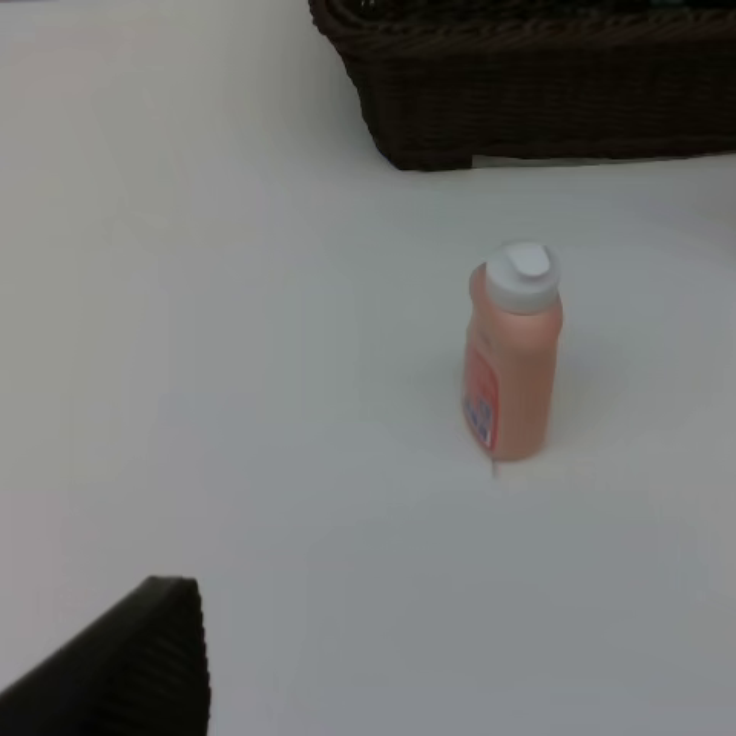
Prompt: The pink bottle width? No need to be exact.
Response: 4 cm

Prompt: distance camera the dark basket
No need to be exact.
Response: 47 cm

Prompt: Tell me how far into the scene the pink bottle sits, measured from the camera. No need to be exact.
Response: 36 cm

